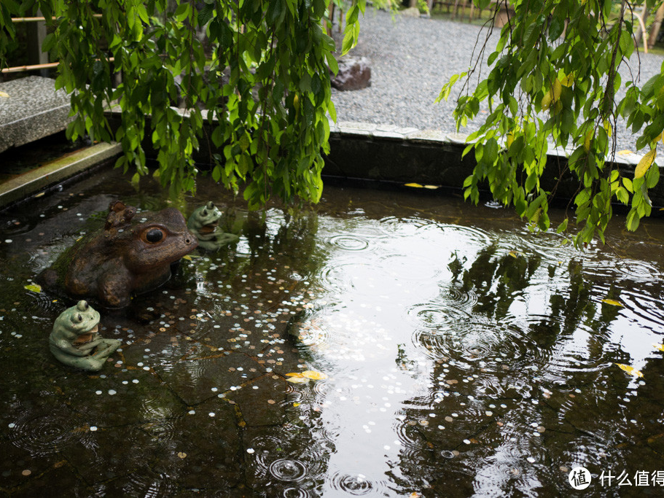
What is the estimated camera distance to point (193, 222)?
443cm

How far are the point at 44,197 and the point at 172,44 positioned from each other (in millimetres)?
2634

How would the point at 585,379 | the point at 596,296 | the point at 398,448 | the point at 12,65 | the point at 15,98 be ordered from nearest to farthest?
the point at 398,448 → the point at 585,379 → the point at 596,296 → the point at 15,98 → the point at 12,65

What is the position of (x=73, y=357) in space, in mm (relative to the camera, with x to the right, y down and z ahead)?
(-1276, 535, 3053)

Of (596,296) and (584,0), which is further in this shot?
(596,296)

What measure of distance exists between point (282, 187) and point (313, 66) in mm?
680

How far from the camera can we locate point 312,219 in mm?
5150

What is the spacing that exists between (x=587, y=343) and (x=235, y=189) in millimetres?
2456

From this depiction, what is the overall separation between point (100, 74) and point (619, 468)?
9.93 ft

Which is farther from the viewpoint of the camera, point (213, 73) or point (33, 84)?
point (33, 84)

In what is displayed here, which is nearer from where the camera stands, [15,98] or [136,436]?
[136,436]

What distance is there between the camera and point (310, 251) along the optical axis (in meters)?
4.56

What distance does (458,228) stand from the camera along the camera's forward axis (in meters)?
5.19

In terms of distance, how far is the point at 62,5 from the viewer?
9.37 ft

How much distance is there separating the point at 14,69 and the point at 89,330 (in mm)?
4956

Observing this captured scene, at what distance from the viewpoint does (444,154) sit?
19.5 ft

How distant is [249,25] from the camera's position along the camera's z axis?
9.19 ft

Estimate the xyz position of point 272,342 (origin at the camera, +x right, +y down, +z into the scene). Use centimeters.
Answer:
(-33, 51, 342)

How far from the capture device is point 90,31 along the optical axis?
3.05 meters

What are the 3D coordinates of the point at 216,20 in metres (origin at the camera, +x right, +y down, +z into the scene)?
(-0.47, -0.93, 2.53)

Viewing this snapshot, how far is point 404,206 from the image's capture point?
5.59 metres

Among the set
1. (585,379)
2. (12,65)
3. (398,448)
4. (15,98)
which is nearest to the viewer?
(398,448)

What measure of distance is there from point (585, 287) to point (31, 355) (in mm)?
3464
